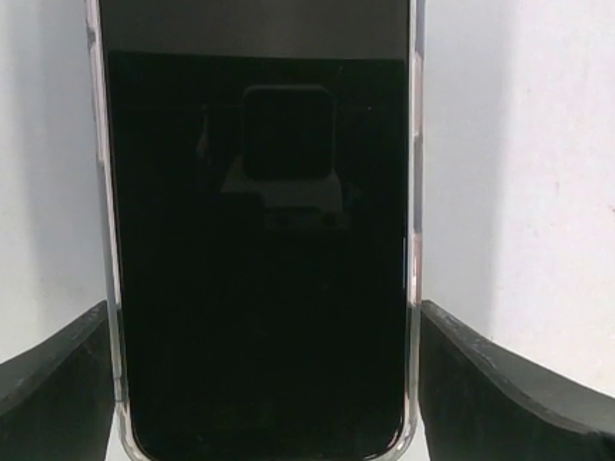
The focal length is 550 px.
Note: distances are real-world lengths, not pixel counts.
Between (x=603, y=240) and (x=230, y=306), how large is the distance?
0.314 ft

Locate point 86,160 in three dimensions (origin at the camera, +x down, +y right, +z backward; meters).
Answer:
(-0.019, -0.060, -0.146)

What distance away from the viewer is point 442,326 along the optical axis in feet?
0.384

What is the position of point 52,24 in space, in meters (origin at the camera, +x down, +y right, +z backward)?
(-0.053, -0.065, -0.138)

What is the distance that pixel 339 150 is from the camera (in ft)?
0.408

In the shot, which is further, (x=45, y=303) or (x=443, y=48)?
(x=45, y=303)

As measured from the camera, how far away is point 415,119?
138 mm

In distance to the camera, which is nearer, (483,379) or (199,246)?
(483,379)

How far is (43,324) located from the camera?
0.159 metres

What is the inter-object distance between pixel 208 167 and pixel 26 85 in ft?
0.200

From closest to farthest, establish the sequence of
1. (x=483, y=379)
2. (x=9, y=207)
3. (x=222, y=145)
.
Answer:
(x=483, y=379), (x=222, y=145), (x=9, y=207)

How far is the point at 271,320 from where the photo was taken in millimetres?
129

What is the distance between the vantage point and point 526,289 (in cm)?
14.8

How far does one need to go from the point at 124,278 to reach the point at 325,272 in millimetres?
46

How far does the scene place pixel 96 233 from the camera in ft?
0.496

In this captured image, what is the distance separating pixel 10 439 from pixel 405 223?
8.9 cm

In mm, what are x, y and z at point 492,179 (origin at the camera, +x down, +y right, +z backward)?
(-13, 47, -141)

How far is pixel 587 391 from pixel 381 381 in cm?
5.8

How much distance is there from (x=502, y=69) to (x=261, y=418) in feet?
0.334

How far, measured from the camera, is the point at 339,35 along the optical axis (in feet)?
0.396

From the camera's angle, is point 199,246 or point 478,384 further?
point 199,246

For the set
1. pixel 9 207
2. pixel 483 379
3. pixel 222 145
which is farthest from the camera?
pixel 9 207

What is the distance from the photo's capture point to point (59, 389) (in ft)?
0.297
